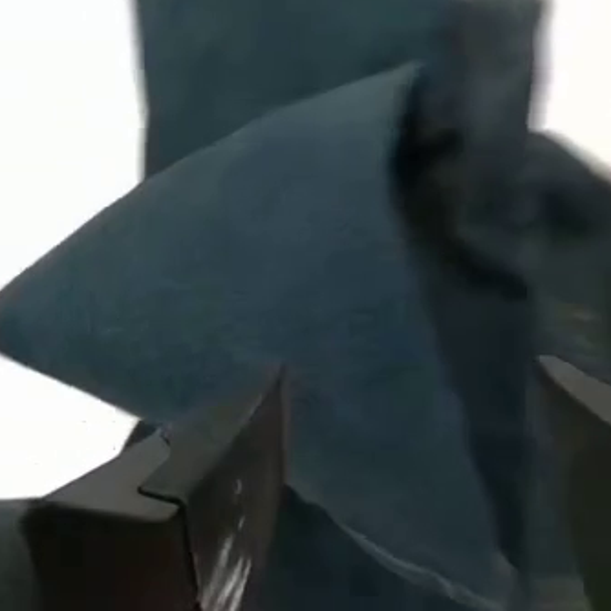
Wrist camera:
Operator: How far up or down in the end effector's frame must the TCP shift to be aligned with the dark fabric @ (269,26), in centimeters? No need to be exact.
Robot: up by 8 cm
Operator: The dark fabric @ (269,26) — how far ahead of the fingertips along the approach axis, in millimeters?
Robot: ~256 mm
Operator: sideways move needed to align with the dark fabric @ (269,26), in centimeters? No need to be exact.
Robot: left by 6 cm
